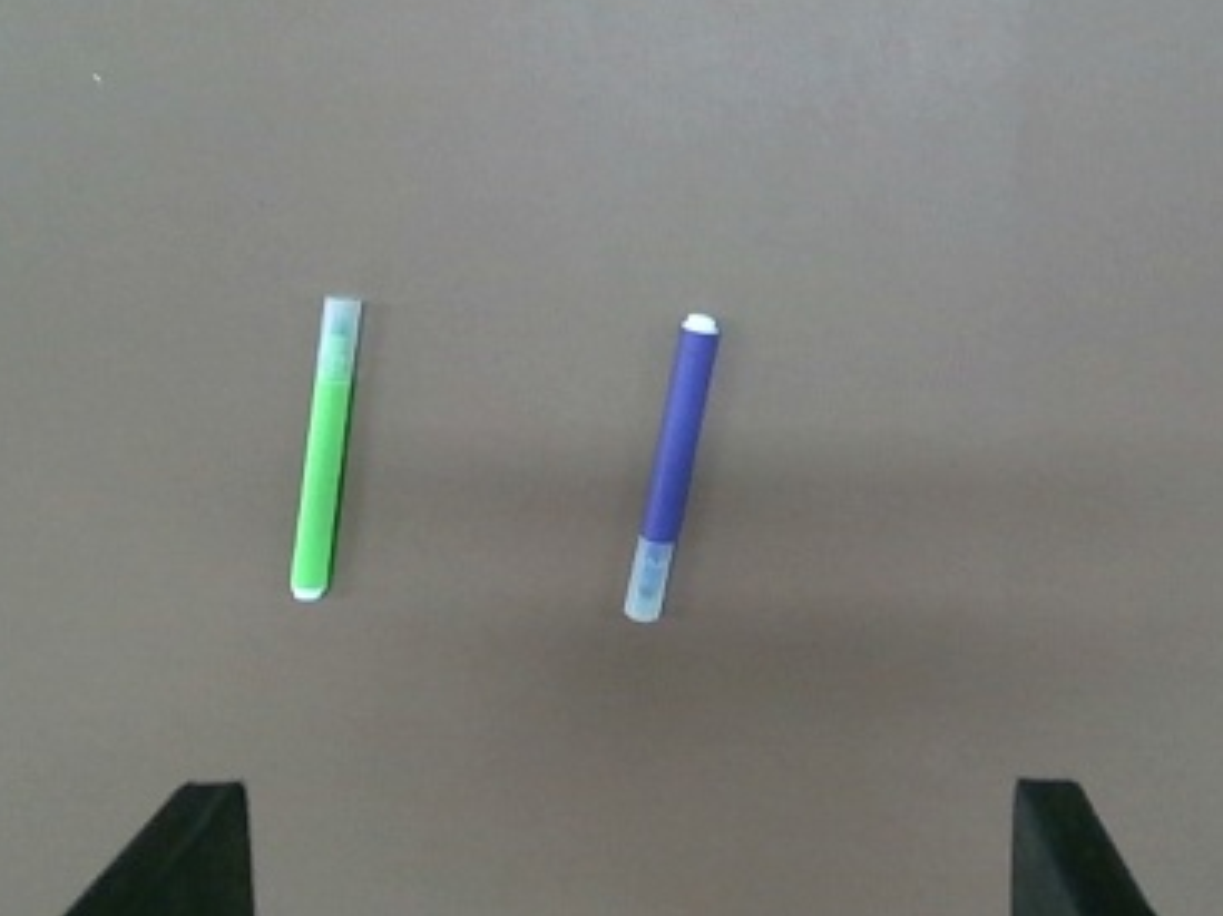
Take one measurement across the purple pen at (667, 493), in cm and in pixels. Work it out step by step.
Physical size ≈ 13.2 cm
Edges: (643, 618), (702, 316)
Size in the image = √((702 − 643)² + (618 − 316)²) = 308 px
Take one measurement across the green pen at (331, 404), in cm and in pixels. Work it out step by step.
Physical size ≈ 13.3 cm
Edges: (307, 601), (345, 299)
Size in the image = √((345 − 307)² + (601 − 299)²) = 304 px
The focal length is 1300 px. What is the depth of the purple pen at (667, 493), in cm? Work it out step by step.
Depth = focal length × physical size ÷ size in the image = 1300 × 13.2 ÷ 308 = 55.7 cm
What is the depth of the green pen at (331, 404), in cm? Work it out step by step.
Depth = focal length × physical size ÷ size in the image = 1300 × 13.3 ÷ 304 = 56.9 cm
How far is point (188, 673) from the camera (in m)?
0.58
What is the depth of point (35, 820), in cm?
58.8
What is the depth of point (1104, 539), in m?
0.54
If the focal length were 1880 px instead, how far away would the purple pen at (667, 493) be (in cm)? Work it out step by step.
Depth = focal length × physical size ÷ size in the image = 1880 × 13.2 ÷ 308 = 80.6 cm
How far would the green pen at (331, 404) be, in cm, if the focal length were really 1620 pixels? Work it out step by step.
Depth = focal length × physical size ÷ size in the image = 1620 × 13.3 ÷ 304 = 70.9 cm
